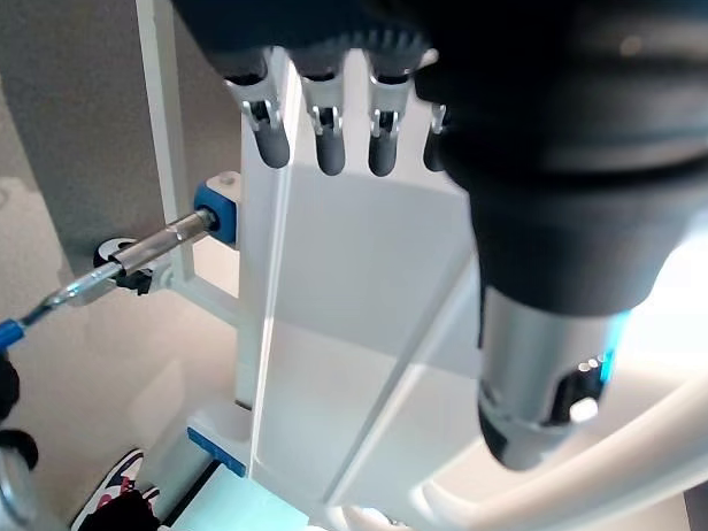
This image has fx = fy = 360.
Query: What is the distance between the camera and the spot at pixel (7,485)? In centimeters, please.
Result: approximately 20.3 centimeters
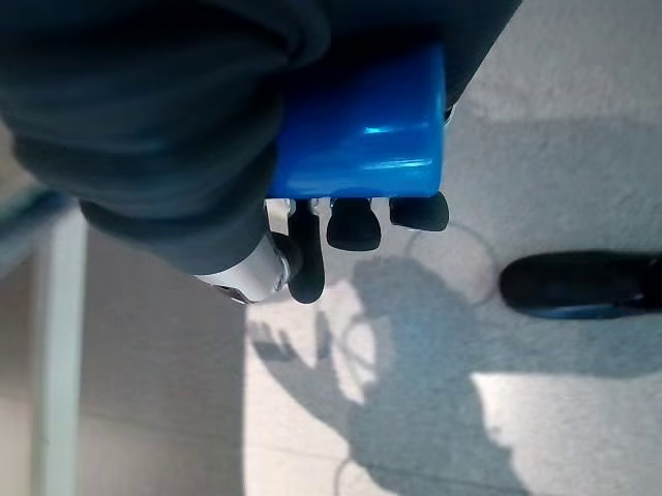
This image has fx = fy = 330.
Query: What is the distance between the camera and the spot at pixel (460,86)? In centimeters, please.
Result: approximately 10.2 centimeters
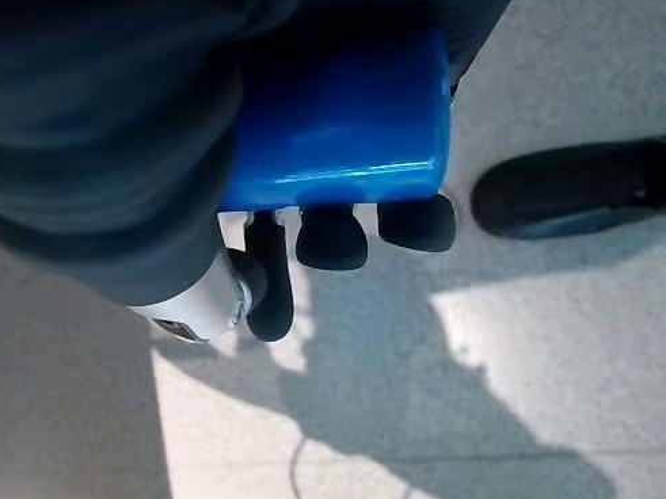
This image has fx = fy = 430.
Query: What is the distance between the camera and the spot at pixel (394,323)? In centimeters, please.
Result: approximately 42.2 centimeters
